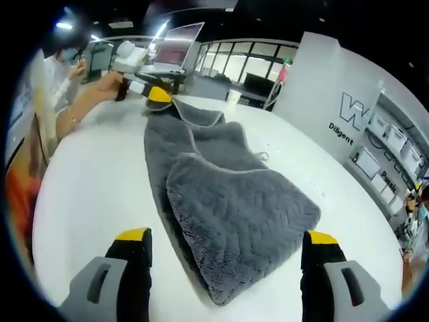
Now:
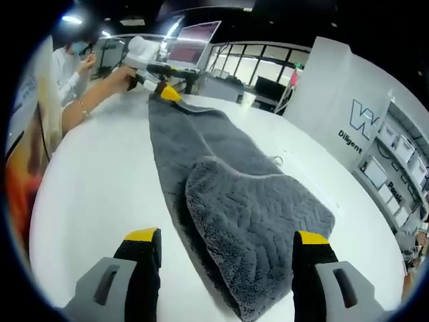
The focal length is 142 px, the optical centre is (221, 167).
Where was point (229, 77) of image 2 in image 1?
[218, 75]
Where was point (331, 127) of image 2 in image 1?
[321, 120]
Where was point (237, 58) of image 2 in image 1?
[226, 56]
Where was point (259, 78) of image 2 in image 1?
[248, 74]
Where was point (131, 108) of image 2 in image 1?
[121, 112]
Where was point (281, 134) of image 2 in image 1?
[268, 130]
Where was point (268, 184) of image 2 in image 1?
[250, 178]
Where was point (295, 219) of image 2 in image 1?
[276, 211]
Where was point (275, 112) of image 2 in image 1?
[264, 108]
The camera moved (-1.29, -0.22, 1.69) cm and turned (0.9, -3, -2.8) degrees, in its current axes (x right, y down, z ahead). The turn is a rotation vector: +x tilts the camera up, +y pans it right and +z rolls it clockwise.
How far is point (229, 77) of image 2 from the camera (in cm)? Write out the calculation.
Match in image 1: (218, 75)
Lens distortion: too large to triangulate
Depth by eye ≈ 251.2 cm
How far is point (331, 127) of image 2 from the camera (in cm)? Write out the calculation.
Match in image 1: (321, 120)
Lens distortion: too large to triangulate
Depth by eye ≈ 183.8 cm
